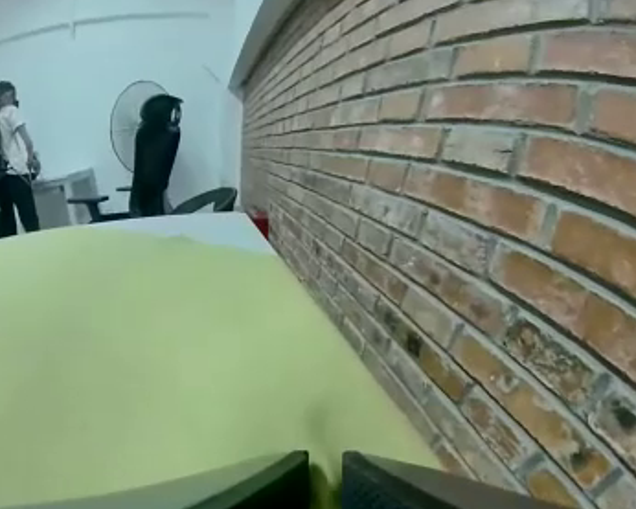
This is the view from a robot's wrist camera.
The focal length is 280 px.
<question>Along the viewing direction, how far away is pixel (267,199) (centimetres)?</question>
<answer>It's roughly 152.9 cm from the lens.</answer>
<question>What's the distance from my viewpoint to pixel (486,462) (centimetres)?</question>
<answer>It's 26.8 cm away.</answer>
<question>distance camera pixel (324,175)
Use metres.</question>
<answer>I'd say 0.786 m.</answer>
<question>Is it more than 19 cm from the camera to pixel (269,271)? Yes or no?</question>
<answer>Yes.</answer>
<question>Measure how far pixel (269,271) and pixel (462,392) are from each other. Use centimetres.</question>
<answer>About 31.0 cm apart.</answer>
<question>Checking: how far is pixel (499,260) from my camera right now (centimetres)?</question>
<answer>29.6 cm from the camera.</answer>
